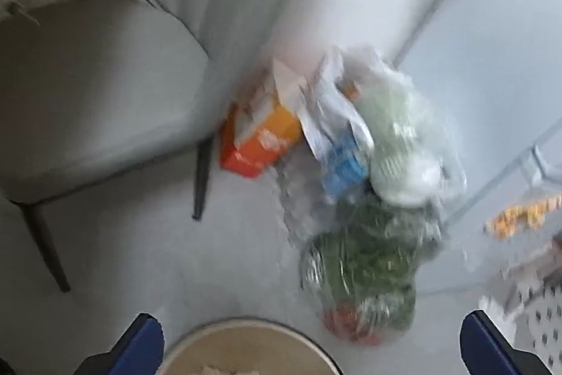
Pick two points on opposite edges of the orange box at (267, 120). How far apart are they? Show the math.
True size ≈ 32.0 cm
Endpoints: (227, 169), (303, 77)
Apparent size = √((303 − 227)² + (169 − 77)²) = 119 px
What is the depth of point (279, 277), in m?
0.94
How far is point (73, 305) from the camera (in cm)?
68.8
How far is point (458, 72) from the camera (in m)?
0.77
